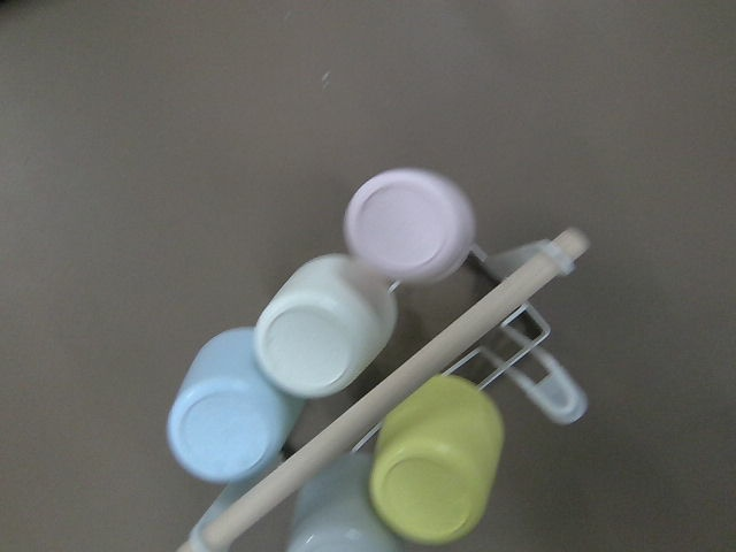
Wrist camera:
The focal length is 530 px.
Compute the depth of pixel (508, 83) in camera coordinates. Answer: 16.8 inches
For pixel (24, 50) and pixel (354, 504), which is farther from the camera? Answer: Pixel (24, 50)
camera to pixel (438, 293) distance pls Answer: 16.6 inches
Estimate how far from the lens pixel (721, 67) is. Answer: 16.5 inches
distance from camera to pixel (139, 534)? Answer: 16.6 inches
